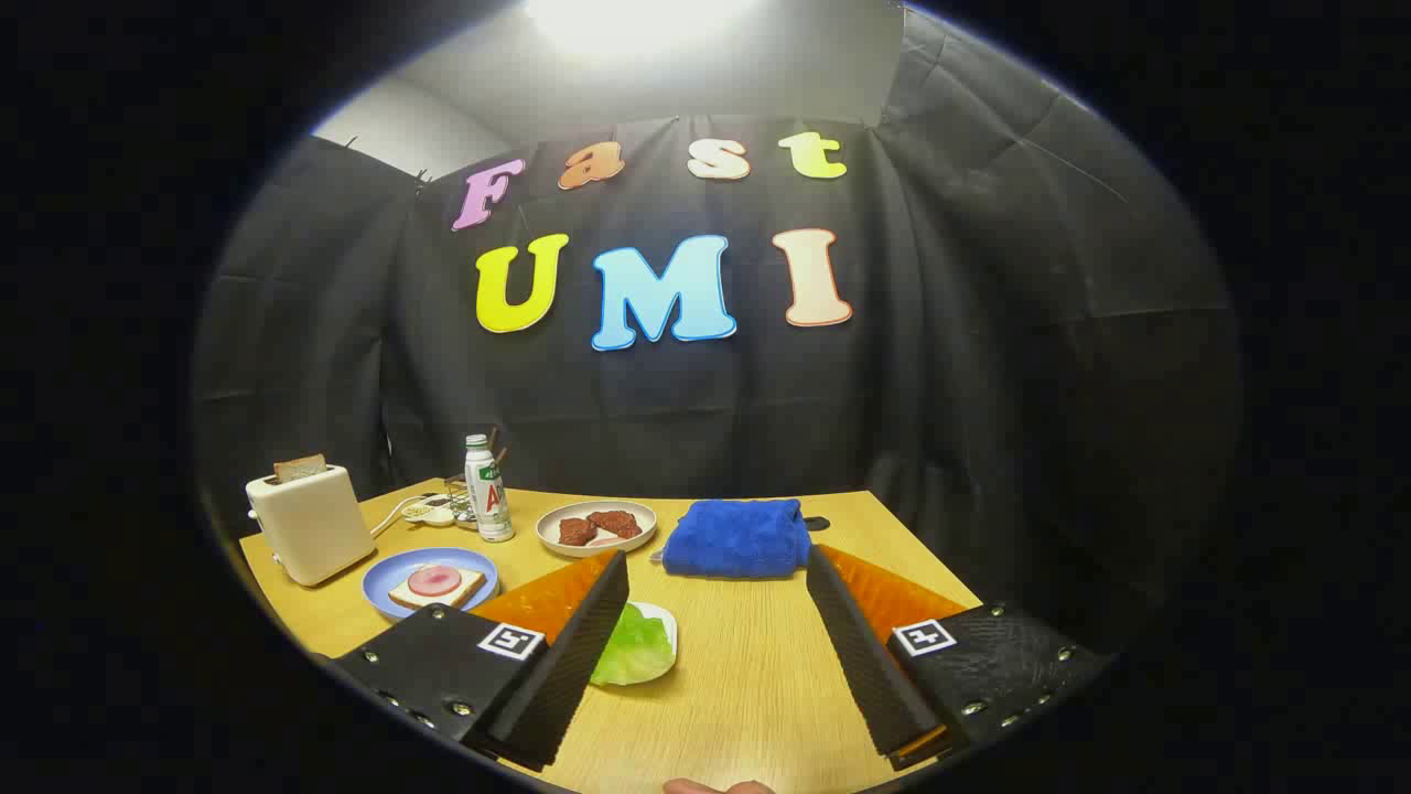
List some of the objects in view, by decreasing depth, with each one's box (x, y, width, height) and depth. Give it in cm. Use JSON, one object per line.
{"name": "yellow foam letter", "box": [476, 234, 93, 99], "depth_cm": 82.7}
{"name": "blue foam letter", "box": [591, 235, 145, 116], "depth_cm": 79.0}
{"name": "yellow foam letter", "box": [778, 131, 69, 48], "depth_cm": 73.9}
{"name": "brown fried meat", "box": [588, 511, 54, 28], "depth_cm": 54.2}
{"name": "white plate", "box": [536, 501, 121, 57], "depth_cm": 52.7}
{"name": "brown fried meat", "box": [559, 518, 37, 28], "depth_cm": 50.6}
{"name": "white bottle", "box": [465, 434, 49, 109], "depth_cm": 46.9}
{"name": "blue towel", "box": [663, 500, 147, 79], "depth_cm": 41.2}

